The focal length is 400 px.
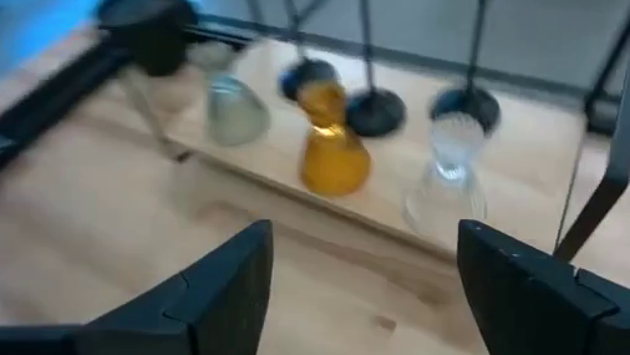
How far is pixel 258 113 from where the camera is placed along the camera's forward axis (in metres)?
0.430

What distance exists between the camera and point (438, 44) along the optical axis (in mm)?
1884

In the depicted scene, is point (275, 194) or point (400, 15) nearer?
point (275, 194)

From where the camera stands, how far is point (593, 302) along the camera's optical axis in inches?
2.47

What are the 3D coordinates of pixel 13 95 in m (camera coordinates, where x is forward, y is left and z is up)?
(0.588, 0.426, 0.116)

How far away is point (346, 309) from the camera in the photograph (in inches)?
13.66

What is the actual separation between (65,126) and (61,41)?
0.192m

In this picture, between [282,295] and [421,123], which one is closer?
[282,295]

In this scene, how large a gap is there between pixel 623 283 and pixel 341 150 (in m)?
0.259

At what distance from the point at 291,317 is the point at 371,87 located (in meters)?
0.238

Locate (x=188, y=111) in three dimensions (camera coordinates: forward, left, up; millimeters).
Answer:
(467, 143, 75)

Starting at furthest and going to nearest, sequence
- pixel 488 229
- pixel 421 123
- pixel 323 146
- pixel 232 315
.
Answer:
pixel 421 123, pixel 323 146, pixel 488 229, pixel 232 315

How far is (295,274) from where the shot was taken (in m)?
0.374

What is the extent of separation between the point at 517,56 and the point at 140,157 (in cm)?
173.3

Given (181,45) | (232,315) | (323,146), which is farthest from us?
(181,45)

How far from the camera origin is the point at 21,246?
0.443 meters

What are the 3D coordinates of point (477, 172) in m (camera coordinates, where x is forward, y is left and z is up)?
(0.362, -0.148, 0.005)

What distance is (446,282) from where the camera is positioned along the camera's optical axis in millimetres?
347

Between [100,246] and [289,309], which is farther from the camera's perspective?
[100,246]

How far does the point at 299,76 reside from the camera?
45.8 centimetres

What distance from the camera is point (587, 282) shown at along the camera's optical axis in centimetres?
7.0
